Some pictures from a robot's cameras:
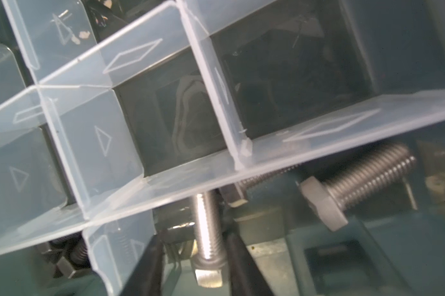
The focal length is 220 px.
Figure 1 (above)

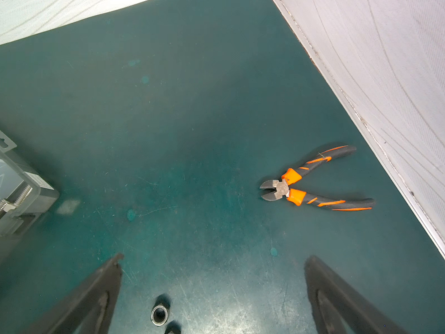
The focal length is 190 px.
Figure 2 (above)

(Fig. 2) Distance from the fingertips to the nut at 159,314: 21.7 cm.
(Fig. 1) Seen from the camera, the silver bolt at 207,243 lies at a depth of 11.9 cm.
